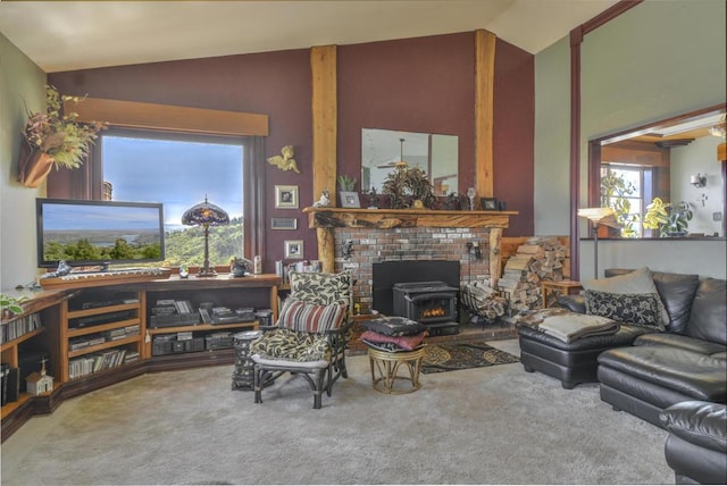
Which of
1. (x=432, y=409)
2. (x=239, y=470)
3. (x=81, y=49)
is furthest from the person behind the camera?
(x=432, y=409)

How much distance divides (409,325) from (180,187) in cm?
262

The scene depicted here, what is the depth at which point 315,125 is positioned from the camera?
4.14m

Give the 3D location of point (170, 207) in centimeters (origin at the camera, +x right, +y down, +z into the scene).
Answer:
(-188, -35, 373)

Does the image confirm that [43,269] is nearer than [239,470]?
No

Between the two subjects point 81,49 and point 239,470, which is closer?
point 81,49

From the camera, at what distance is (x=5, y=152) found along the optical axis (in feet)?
7.86

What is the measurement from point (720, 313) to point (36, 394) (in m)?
3.35

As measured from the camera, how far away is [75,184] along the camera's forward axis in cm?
341

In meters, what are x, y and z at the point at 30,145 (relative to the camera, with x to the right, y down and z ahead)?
(-2.29, -0.67, 2.62)

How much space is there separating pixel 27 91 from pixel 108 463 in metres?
2.48

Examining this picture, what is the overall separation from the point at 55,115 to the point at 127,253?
114cm

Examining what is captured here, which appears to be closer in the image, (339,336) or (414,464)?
(414,464)

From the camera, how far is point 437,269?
4543mm

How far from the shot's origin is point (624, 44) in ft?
2.43

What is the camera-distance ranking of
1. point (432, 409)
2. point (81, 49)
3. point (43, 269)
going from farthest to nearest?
point (43, 269) → point (432, 409) → point (81, 49)

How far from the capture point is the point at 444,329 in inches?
167

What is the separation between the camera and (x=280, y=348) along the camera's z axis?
8.85ft

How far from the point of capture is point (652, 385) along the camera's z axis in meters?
2.14

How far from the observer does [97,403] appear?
2.64 metres

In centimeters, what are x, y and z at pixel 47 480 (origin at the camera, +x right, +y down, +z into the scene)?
(-145, 109, 176)

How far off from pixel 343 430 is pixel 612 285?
1.71 m

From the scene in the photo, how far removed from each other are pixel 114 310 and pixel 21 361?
658 millimetres
